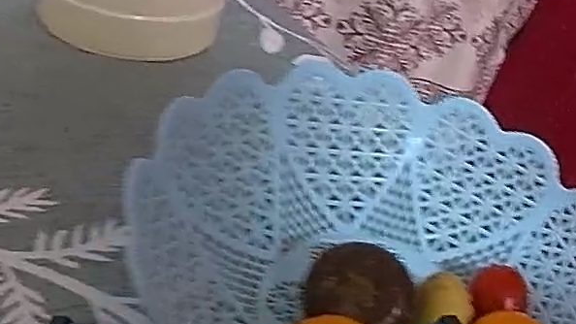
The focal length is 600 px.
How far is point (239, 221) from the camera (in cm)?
24.7
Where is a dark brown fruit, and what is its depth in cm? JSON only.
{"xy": [355, 281], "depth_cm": 21.1}
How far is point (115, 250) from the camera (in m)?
0.235
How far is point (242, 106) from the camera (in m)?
0.255
